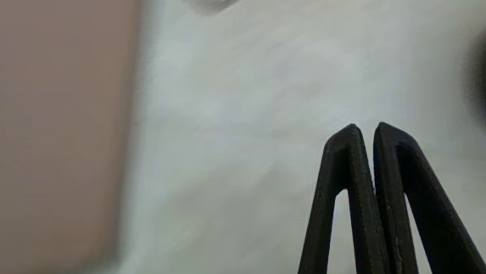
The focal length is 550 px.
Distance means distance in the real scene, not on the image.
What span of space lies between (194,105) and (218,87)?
0.039m

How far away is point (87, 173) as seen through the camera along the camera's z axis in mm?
639

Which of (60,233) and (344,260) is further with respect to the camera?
(344,260)

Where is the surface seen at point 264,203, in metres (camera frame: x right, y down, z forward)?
(0.029, 0.087, 0.717)

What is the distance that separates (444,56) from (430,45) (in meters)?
0.024

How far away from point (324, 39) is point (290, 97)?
0.305ft

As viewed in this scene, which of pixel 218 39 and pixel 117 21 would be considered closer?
pixel 117 21

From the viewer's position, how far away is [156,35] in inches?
29.15

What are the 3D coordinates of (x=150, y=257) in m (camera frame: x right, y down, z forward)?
(-0.114, 0.151, 0.703)

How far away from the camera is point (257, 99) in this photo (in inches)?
28.97

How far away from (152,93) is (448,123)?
0.397 meters

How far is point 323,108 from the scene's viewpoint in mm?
735

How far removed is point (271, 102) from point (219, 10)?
14.1cm

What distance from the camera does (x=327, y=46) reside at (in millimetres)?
748

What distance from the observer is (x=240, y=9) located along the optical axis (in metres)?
0.753

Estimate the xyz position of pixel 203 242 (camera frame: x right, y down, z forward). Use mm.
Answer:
(-48, 135, 708)

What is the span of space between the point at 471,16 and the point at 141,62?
1.506 feet

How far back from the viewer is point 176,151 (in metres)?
0.724

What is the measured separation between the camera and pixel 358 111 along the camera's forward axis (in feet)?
2.416

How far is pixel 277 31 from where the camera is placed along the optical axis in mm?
750

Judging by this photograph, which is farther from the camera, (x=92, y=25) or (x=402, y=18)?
(x=402, y=18)
